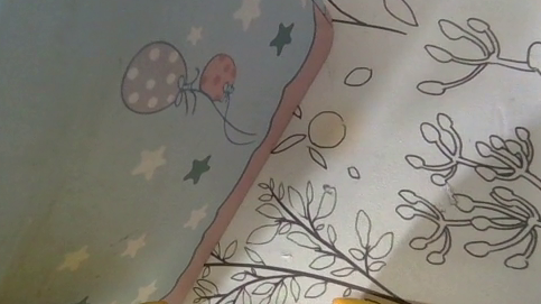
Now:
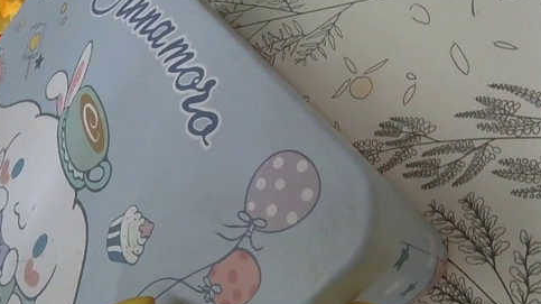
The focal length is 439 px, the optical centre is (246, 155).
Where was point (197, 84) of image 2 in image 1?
out of view
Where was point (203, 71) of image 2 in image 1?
out of view
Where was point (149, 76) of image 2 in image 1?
out of view
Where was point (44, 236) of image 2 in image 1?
out of view
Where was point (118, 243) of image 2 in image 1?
out of view
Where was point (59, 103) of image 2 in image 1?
out of view
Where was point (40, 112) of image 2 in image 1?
out of view
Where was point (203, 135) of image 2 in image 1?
out of view
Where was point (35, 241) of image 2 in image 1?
out of view
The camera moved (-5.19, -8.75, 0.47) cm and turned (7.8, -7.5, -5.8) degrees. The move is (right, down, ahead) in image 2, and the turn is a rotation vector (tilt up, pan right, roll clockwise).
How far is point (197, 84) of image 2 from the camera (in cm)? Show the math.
In image 1: out of view, so can't triangulate
Depth by eye ≈ 10.7 cm
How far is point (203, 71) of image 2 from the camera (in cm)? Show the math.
In image 1: out of view, so can't triangulate
Depth by eye ≈ 10.7 cm
